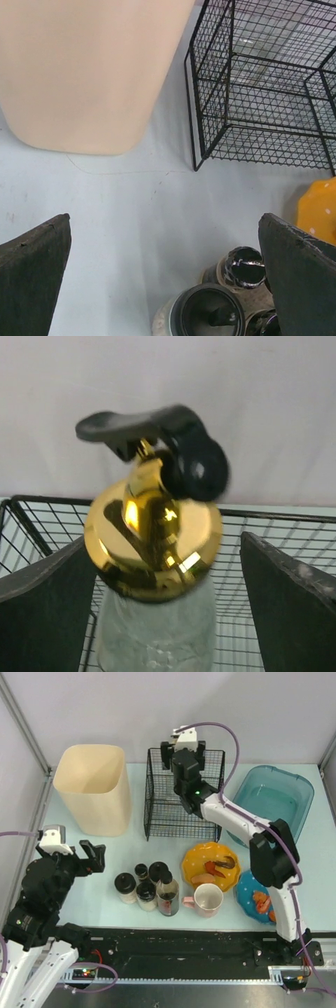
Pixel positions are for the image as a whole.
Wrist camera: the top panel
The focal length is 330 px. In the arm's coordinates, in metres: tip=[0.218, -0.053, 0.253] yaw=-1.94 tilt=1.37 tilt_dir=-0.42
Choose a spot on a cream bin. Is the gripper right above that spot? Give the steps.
Cream bin: at (79, 69)
Where the gripper would land: (116, 302)
Offset right in the picture ≈ -0.060 m
Offset up in the picture ≈ 0.173 m
Picture right, in the arm's axes = (cos(yaw), sin(yaw)) = (cos(-1.94), sin(-1.94)) = (-0.361, -0.933)
Picture up, in the arm's axes = (-sin(yaw), cos(yaw)) = (0.933, -0.361)
Move = offset right × picture right + offset up × picture up = -0.060 × (-0.361, -0.933) + 0.173 × (0.933, -0.361) = (0.183, -0.006) m
Target = tip + move = (0.218, -0.053) + (0.183, -0.006) = (0.401, -0.059) m
Distance to move = √(0.183² + (-0.006)²) = 0.183 m
Lined up (within 0.02 m)? 0.183 ≥ 0.02, so no
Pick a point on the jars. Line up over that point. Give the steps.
Jars: at (211, 320)
Where the gripper would land: (116, 302)
Offset right in the picture ≈ 0.069 m
Offset up in the picture ≈ -0.028 m
Picture right, in the arm's axes = (cos(yaw), sin(yaw)) = (cos(-1.94), sin(-1.94)) = (-0.361, -0.933)
Picture up, in the arm's axes = (-sin(yaw), cos(yaw)) = (0.933, -0.361)
Move = offset right × picture right + offset up × picture up = 0.069 × (-0.361, -0.933) + (-0.028) × (0.933, -0.361) = (-0.051, -0.054) m
Target = tip + move = (0.218, -0.053) + (-0.051, -0.054) = (0.167, -0.107) m
Distance to move = √((-0.051)² + (-0.054)²) = 0.074 m
Already lined up (within 0.02 m)? 0.074 ≥ 0.02, so no
